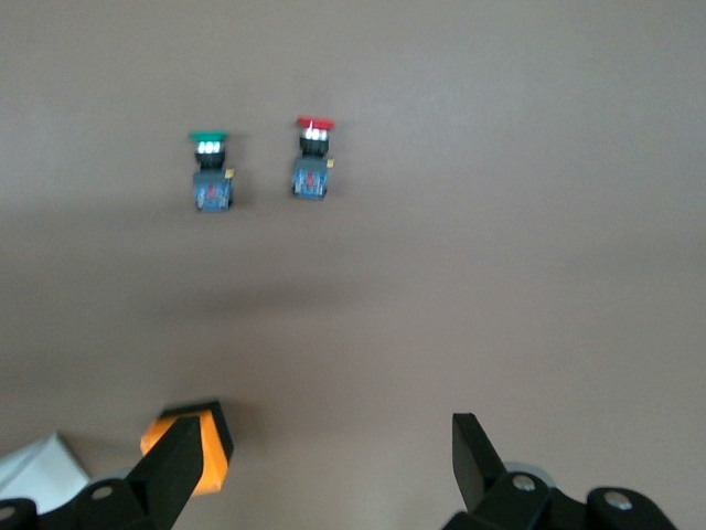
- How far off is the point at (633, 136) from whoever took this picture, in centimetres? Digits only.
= 45.4
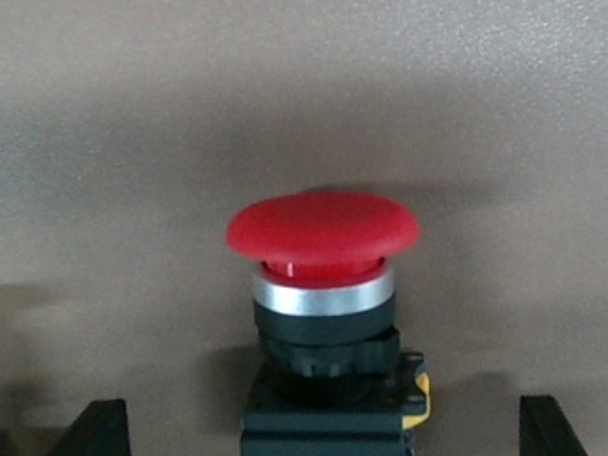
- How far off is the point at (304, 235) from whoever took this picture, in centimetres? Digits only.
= 14.1
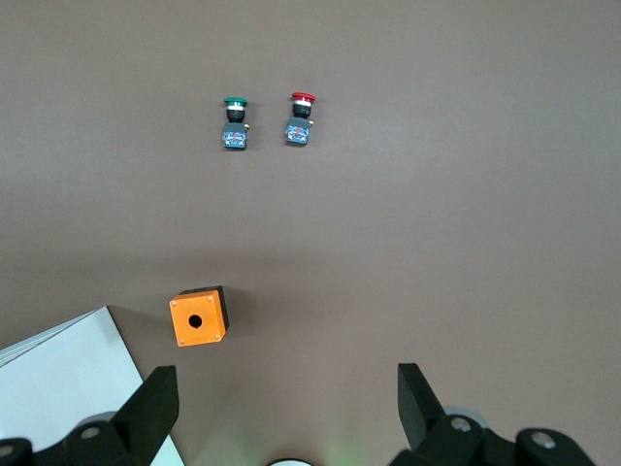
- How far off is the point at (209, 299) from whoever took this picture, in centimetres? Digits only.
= 59.8
